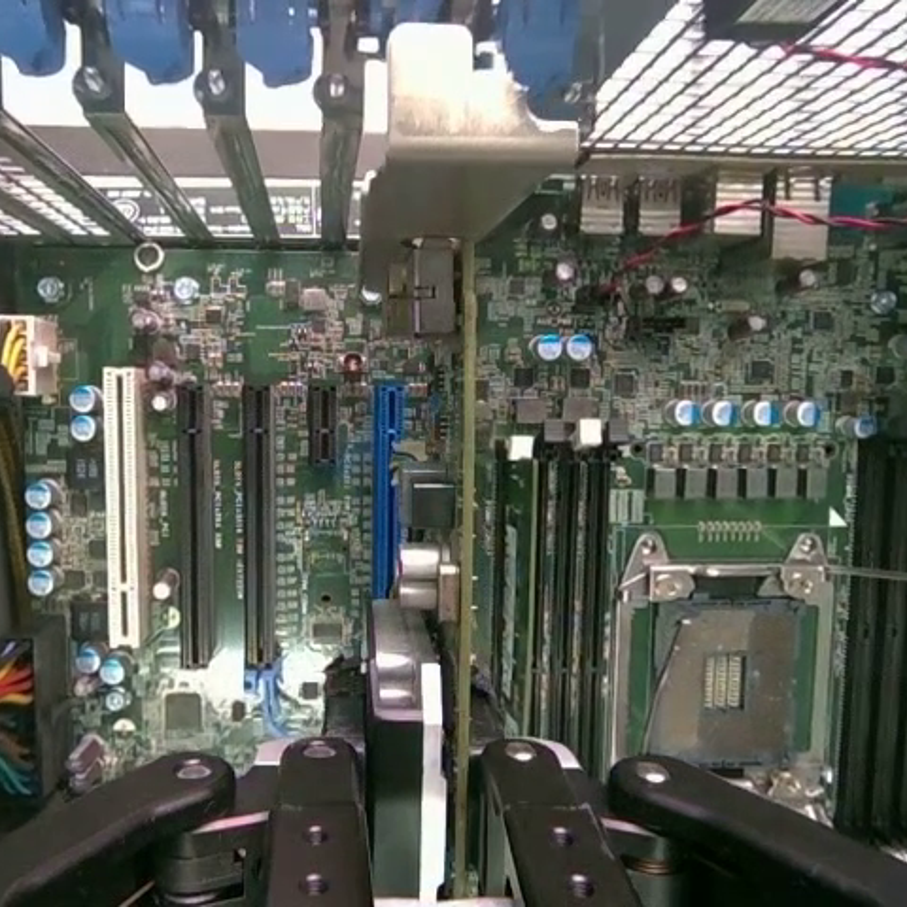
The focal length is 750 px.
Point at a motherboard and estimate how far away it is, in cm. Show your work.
Position in the image: (679, 407)
Edges: (27, 471), (857, 484)
Apparent span = sqrt((857 - 27)**2 + (484 - 471)**2) = 830 px
Actual span ~ 27.3 cm
Depth = focal length * actual span / apparent span = 750 * 27.3 / 830 = 24.7 cm
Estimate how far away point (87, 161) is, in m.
0.153
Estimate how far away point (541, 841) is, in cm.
8.2
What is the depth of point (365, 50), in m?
0.124
